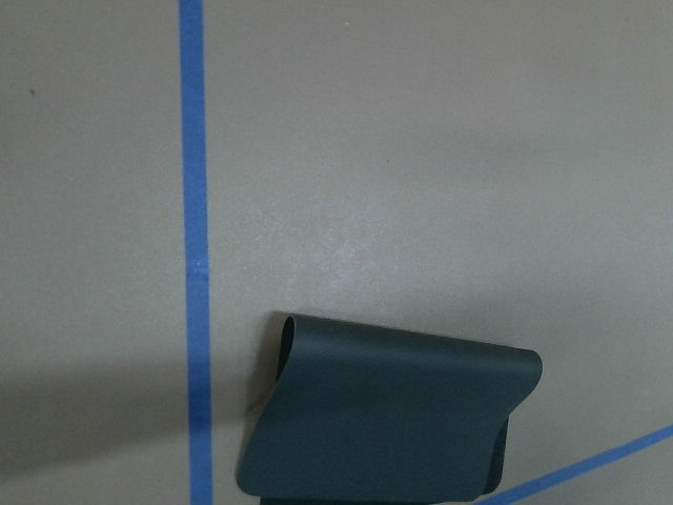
The distance between the camera and the point at <602, 236> comes out to 354 mm.
Looking at the point at <125, 74> and the point at <604, 309>, what sits nearer the lens is the point at <125, 74>.
The point at <423, 345> is at a depth of 248 mm.
Checking the point at <459, 479> against the point at <18, 408>, the one with less depth is the point at <18, 408>.
The point at <177, 148> and the point at <602, 236> are 303 mm apart.
The distance from the camera to the point at <177, 148> is 201 mm.
